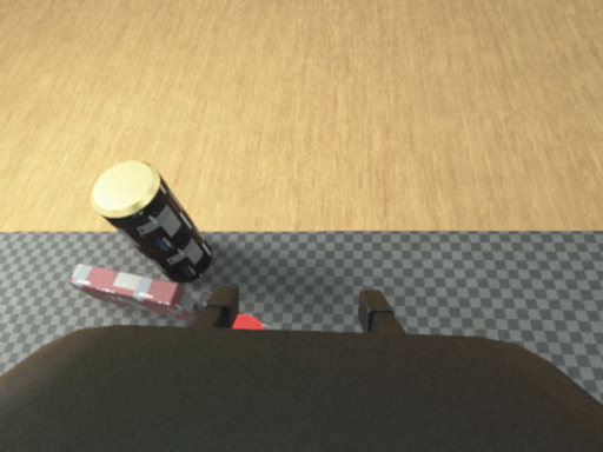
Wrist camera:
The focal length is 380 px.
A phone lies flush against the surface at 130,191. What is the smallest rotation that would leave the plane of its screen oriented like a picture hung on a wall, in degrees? ~90 degrees.
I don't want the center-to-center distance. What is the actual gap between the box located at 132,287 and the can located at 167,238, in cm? ~1.2cm.
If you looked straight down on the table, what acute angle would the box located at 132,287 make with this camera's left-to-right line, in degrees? ~14 degrees.
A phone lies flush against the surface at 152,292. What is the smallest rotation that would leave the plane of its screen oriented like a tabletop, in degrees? ~0 degrees.
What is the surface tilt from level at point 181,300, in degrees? ~90 degrees.
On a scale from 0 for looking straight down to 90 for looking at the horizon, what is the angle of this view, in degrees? ~31 degrees.
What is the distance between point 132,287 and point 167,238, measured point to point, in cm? ~6.6cm.
